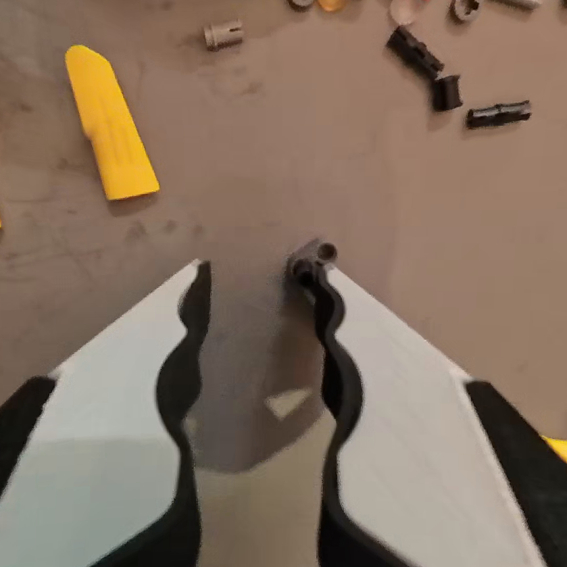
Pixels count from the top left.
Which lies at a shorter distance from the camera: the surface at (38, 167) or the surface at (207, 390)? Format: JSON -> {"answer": "surface at (38, 167)"}
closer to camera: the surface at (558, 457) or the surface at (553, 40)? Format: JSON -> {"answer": "surface at (558, 457)"}
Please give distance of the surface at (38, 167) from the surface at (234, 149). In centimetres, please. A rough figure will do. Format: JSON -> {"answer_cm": 6}
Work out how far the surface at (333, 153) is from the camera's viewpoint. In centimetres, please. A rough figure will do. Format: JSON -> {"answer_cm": 16}
